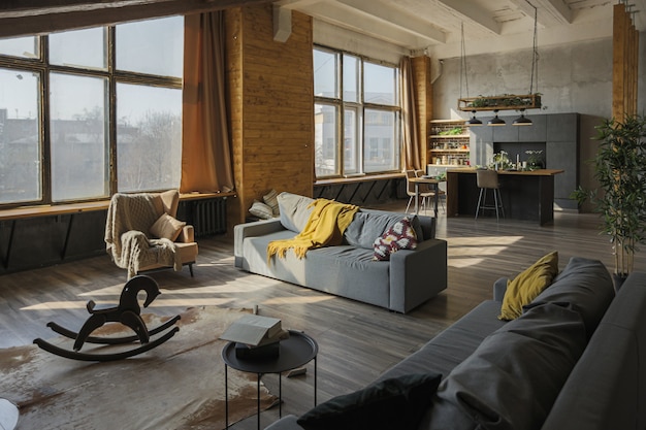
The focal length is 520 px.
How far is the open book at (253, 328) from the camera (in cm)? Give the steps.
Opposite edges: (227, 327), (284, 335)
Actual size ~ 27.5 cm
Size in pixels = sqrt((284 - 227)**2 + (335 - 327)**2) = 58 px
Distance = focal length * actual size / size in pixels = 520 * 27.5 / 58 = 246.6 cm
